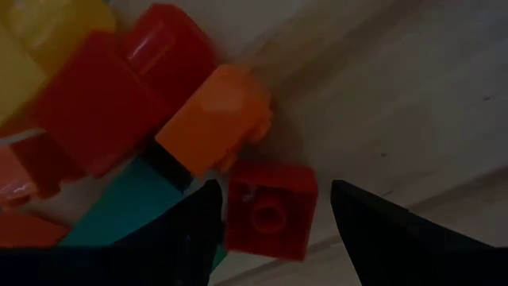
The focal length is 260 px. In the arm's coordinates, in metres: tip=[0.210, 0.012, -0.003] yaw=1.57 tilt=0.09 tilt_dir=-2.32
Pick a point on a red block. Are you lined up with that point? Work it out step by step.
Red block: at (272, 197)
Going straight down, the gripper lands at: (279, 190)
Offset right in the image ≈ -0.003 m
Offset up in the image ≈ 0.005 m (measured in the arm's xy plane; from this camera angle, the point appears below the landing spot)
Image right, in the arm's axes = (cos(yaw), sin(yaw)) = (cos(1.57), sin(1.57)) = (0.001, 1.000)
Image up, in the arm's axes = (-sin(yaw), cos(yaw)) = (-1.000, 0.001)
Move = offset right × image right + offset up × image up = -0.003 × (0.001, 1.000) + 0.005 × (-1.000, 0.001) = (-0.005, -0.003) m
Goal = tip + move = (0.210, 0.012) + (-0.005, -0.003) = (0.205, 0.009) m
Distance to move = √((-0.005)² + (-0.003)²) = 0.006 m
Lined up (within 0.02 m)? 0.006 < 0.02, so yes
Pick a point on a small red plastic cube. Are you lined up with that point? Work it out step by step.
Small red plastic cube: at (168, 51)
Going straight down, the gripper lands at: (279, 190)
Offset right in the image ≈ -0.034 m
Offset up in the image ≈ 0.055 m
Image right, in the arm's axes = (cos(yaw), sin(yaw)) = (cos(1.57), sin(1.57)) = (0.001, 1.000)
Image up, in the arm's axes = (-sin(yaw), cos(yaw)) = (-1.000, 0.001)
Move = offset right × image right + offset up × image up = -0.034 × (0.001, 1.000) + 0.055 × (-1.000, 0.001) = (-0.055, -0.034) m
Goal = tip + move = (0.210, 0.012) + (-0.055, -0.034) = (0.155, -0.022) m
Distance to move = √((-0.055)² + (-0.034)²) = 0.065 m
Lined up (within 0.02 m)? 0.065 ≥ 0.02, so no
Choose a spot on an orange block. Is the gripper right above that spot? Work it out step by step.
Orange block: at (221, 120)
Going straight down, the gripper lands at: (279, 190)
Offset right in the image ≈ -0.018 m
Offset up in the image ≈ 0.035 m
Image right, in the arm's axes = (cos(yaw), sin(yaw)) = (cos(1.57), sin(1.57)) = (0.001, 1.000)
Image up, in the arm's axes = (-sin(yaw), cos(yaw)) = (-1.000, 0.001)
Move = offset right × image right + offset up × image up = -0.018 × (0.001, 1.000) + 0.035 × (-1.000, 0.001) = (-0.035, -0.018) m
Goal = tip + move = (0.210, 0.012) + (-0.035, -0.018) = (0.175, -0.006) m
Distance to move = √((-0.035)² + (-0.018)²) = 0.039 m
Lined up (within 0.02 m)? 0.039 ≥ 0.02, so no
